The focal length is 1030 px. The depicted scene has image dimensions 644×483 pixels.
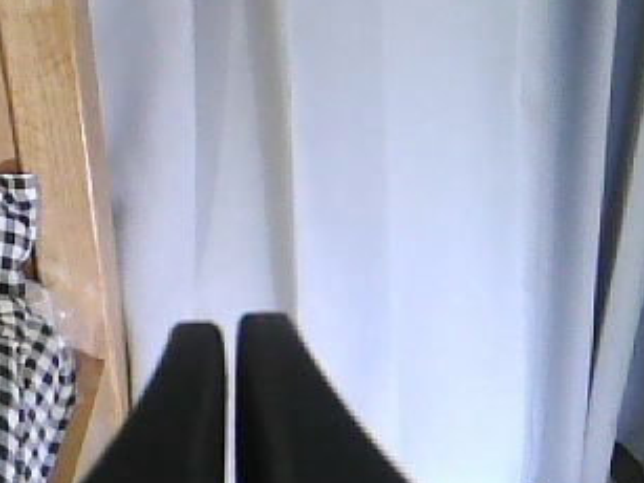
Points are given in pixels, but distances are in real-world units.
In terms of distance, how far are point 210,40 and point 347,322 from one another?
0.299 metres

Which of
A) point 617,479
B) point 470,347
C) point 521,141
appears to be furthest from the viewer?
point 617,479

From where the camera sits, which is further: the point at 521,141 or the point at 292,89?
the point at 521,141

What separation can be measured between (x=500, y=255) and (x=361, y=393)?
196 mm

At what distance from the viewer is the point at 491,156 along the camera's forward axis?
3.172 feet

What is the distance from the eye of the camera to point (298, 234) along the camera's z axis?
0.945m

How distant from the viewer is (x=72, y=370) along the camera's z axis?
89.4cm

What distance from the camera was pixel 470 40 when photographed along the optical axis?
0.919 meters

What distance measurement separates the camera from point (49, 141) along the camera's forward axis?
2.791ft

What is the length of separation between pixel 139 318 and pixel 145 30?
285 mm

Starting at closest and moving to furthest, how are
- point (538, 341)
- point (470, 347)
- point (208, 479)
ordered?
point (208, 479), point (470, 347), point (538, 341)

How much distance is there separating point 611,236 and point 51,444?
0.640 metres

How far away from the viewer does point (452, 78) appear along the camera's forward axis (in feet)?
3.075

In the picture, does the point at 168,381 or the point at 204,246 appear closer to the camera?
the point at 168,381

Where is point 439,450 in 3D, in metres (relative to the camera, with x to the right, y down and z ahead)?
(0.117, 0.209, 1.102)

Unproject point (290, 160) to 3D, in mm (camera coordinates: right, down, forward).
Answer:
(-27, -70, 911)

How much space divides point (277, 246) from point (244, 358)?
2.864 ft

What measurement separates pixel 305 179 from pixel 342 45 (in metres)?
0.123

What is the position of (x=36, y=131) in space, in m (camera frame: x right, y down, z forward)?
(-0.236, -0.090, 0.846)

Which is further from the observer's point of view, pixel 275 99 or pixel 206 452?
pixel 275 99

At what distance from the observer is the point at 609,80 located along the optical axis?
103.0cm

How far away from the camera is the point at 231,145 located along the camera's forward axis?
3.184 feet

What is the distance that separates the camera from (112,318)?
96.9cm
